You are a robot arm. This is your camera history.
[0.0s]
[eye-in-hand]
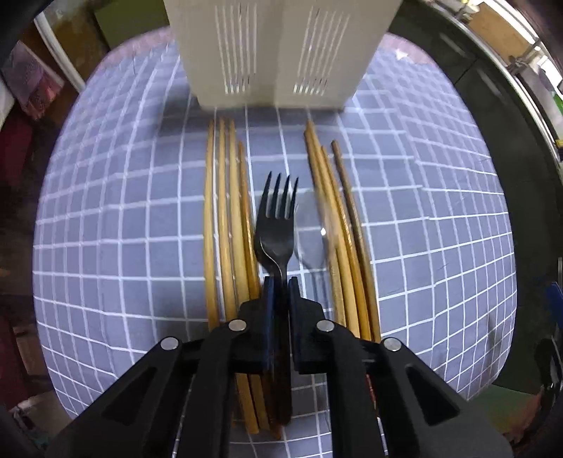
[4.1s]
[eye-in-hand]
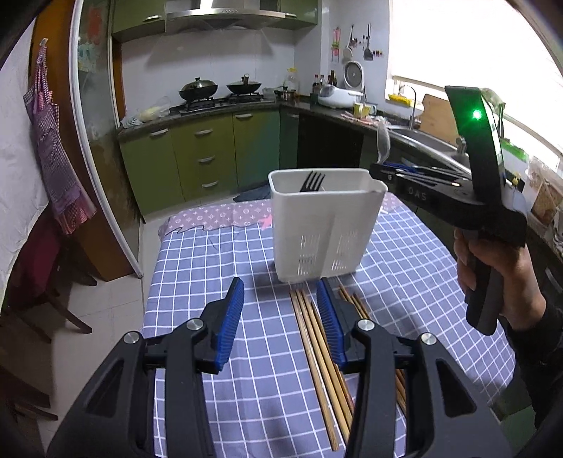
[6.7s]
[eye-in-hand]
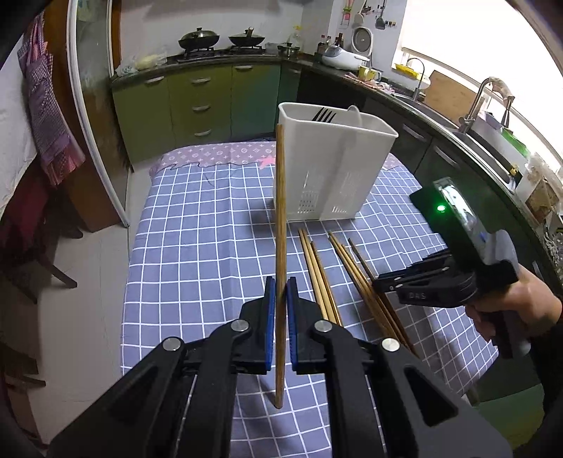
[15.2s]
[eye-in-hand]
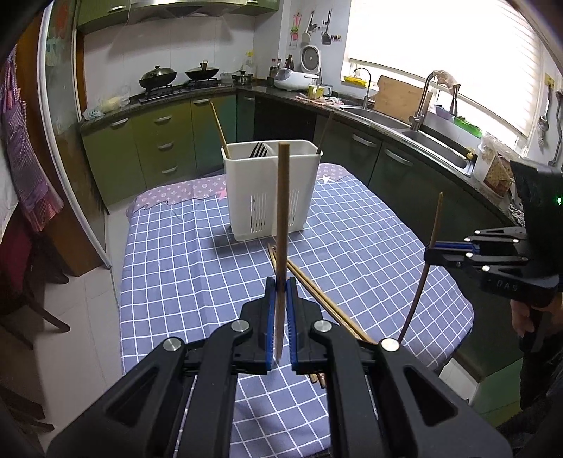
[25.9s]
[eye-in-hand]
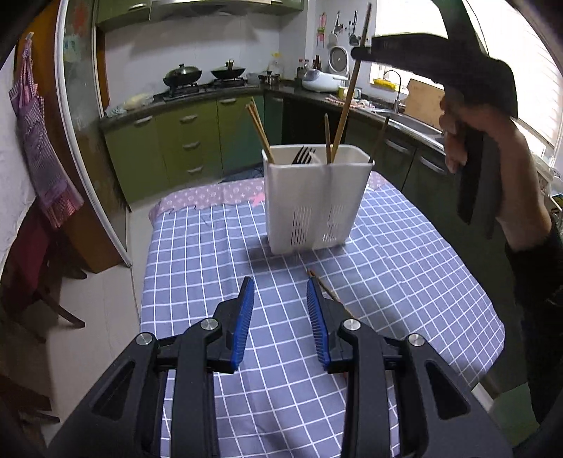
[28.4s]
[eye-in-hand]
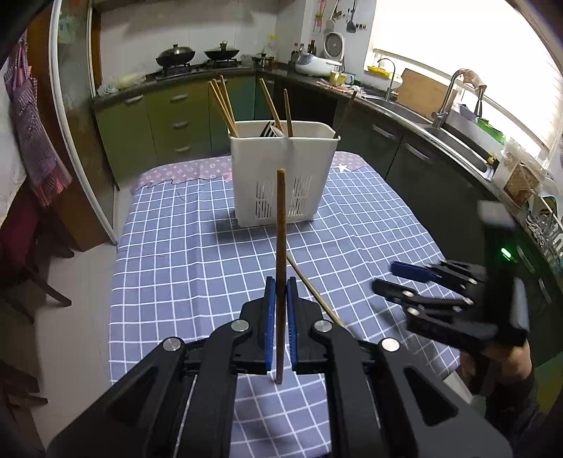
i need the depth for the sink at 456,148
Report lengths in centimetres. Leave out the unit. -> 72.1
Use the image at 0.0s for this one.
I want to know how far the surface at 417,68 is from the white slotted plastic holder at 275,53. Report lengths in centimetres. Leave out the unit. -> 29.2
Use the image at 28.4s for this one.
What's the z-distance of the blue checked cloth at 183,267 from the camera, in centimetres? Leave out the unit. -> 29.3
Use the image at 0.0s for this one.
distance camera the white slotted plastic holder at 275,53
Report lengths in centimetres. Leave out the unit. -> 9.9
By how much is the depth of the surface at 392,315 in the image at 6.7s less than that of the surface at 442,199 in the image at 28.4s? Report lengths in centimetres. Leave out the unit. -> 42.9
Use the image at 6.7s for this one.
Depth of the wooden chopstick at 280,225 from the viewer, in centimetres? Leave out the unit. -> 14.0
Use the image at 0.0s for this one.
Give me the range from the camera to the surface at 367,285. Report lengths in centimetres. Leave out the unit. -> 13.7
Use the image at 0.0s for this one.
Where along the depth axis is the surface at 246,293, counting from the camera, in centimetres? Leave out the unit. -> 13.1
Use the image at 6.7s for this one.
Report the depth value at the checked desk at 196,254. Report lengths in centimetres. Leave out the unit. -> 27.3
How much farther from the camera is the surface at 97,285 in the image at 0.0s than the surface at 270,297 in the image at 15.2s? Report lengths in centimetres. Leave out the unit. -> 2.2
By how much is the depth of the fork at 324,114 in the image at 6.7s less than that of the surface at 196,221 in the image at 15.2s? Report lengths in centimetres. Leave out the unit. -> 16.3
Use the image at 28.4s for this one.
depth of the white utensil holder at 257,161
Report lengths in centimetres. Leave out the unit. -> 26.3
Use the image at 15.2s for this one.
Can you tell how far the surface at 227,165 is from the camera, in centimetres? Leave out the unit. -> 27.6
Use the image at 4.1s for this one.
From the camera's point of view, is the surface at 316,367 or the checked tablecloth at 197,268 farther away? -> checked tablecloth at 197,268
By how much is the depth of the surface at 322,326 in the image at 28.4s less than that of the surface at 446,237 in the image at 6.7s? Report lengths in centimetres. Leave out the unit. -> 6.4
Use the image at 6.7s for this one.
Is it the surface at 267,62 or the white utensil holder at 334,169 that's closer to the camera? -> white utensil holder at 334,169
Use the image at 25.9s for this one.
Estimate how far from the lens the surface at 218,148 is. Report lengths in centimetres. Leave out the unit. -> 164.7
